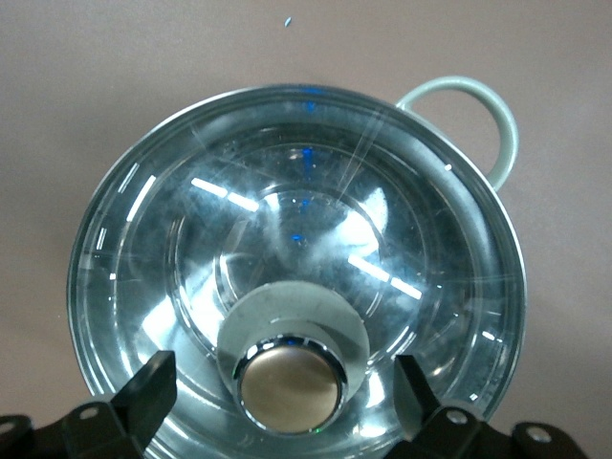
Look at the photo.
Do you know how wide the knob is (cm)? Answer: 4.0
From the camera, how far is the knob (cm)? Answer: 13.5
